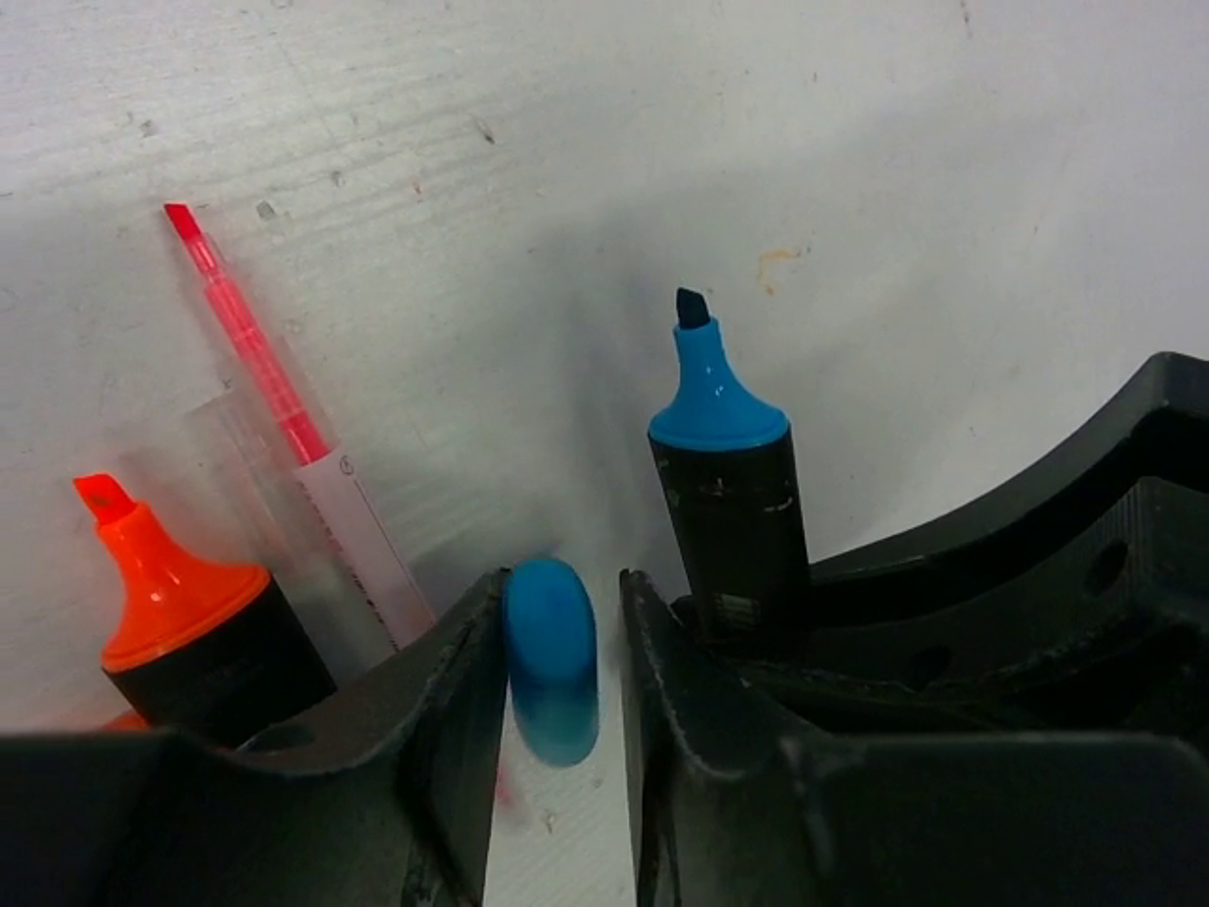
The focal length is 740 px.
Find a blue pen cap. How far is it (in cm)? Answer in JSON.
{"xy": [550, 658], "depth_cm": 12.3}
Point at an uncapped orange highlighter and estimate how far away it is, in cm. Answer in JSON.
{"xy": [180, 613], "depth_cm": 11.4}
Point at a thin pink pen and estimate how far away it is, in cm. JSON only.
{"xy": [286, 418], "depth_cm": 12.6}
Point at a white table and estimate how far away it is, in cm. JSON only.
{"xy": [851, 154], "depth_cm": 19.5}
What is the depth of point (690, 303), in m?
0.124
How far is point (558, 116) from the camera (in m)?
0.148
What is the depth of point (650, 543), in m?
0.182
